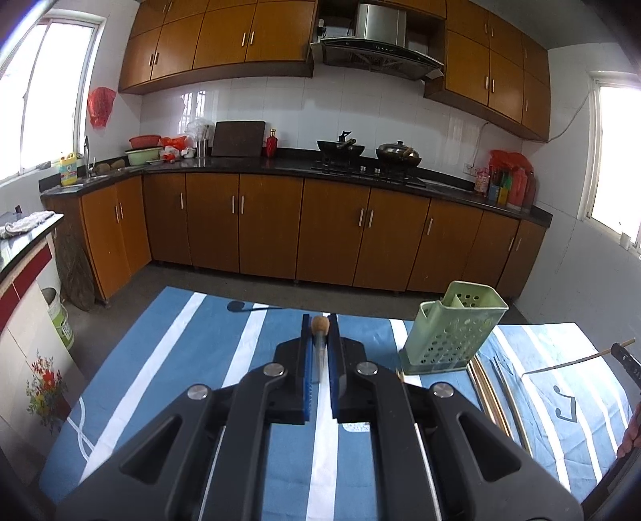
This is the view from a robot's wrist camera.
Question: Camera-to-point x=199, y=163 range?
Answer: About 140 centimeters

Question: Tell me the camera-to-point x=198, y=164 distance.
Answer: About 137 centimeters

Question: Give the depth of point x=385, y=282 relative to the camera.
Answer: About 160 centimeters

